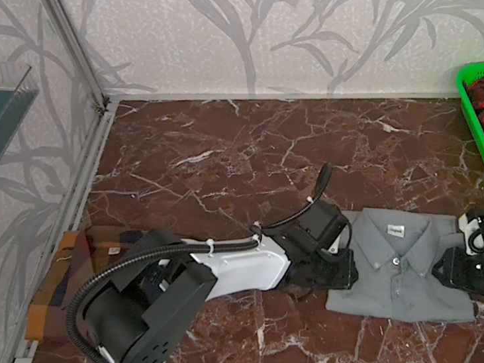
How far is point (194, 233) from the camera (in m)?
1.00
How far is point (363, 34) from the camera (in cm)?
115.3
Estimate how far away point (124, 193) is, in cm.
106.9
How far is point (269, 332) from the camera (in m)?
0.88
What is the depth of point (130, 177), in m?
1.10
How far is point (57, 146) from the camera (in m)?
1.11
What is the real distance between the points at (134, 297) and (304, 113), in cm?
77.7
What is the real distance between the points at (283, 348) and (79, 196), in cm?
57.8
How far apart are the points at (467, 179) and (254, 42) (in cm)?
58.8
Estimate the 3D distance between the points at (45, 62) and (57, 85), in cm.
6.7
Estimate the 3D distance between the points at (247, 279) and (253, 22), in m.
0.68
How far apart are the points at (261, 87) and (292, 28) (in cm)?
20.7
